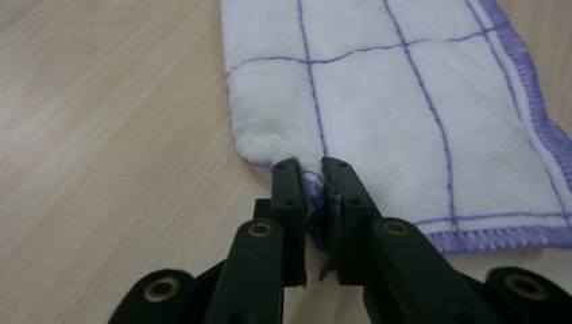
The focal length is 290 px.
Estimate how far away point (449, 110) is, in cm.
10.7
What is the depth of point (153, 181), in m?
0.13
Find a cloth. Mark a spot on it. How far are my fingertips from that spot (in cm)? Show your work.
Where the fingertips would meet: at (310, 181), depth ≈ 11.4 cm
Cloth: at (387, 84), depth ≈ 12.1 cm
Forward = object depth - fingertip depth = 12.1 - 11.4 = 0.7 cm
Right of the fingertips ≈ 3.3 cm
Down from the fingertips ≈ -4.0 cm
Straight-line distance = √(forward² + right² + down²) = √(0.7² + 3.3² + (-4.0)²) = 5.2 cm
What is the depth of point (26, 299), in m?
0.11
